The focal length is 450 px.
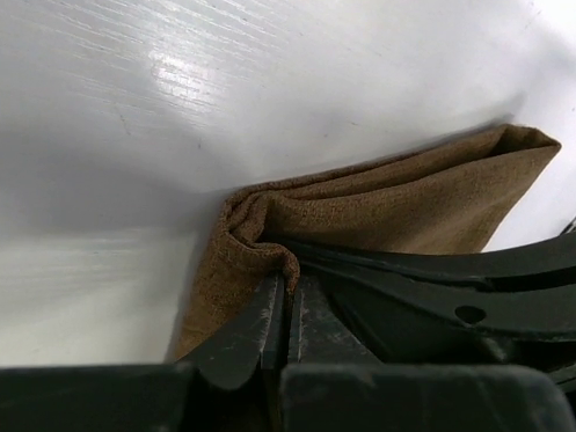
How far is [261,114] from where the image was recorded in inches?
5.27

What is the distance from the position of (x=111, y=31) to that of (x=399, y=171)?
11.9 centimetres

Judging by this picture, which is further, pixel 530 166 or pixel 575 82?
pixel 575 82

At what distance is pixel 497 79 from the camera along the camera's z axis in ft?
0.61

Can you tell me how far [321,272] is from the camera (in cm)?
15.8

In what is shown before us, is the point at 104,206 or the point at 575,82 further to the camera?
the point at 575,82

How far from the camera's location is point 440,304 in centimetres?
14.3

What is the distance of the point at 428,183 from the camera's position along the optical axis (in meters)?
0.18

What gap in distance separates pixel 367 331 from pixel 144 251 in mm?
81

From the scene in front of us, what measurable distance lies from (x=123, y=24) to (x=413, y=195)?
122mm

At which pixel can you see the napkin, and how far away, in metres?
(400,200), 0.178 metres

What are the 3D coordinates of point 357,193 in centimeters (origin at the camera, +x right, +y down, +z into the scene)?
(2.7, -0.8, 17.4)

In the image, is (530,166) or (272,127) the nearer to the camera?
(272,127)

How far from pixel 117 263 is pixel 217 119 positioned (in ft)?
0.18

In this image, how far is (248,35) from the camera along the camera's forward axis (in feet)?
0.38

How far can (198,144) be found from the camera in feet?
0.42

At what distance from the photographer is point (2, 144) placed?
102mm

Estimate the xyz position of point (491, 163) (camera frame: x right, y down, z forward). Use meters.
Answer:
(0.090, -0.023, 0.195)
